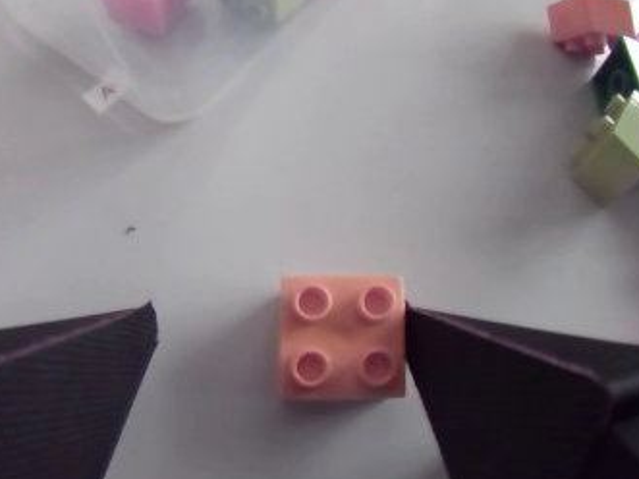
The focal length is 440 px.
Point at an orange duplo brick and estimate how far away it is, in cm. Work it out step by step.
Pixel: (344, 337)
Endpoints: (278, 338), (404, 338)
Apparent span = 404 - 278 = 126 px
True span ≈ 3.1 cm
Depth = focal length * true span / apparent span = 440 * 3.1 / 126 = 10.8 cm
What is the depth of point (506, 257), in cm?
12.7
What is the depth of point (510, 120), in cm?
14.9
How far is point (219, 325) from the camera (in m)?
0.123
